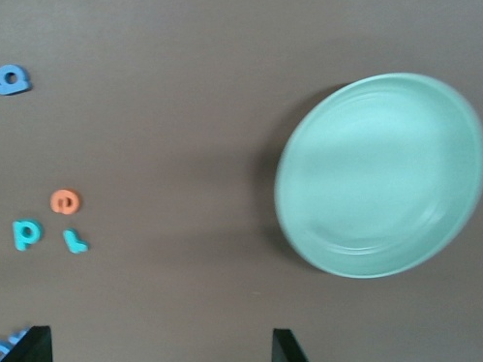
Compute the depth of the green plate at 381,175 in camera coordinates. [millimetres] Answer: 369 millimetres.
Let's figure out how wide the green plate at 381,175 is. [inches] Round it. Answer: 8 inches.
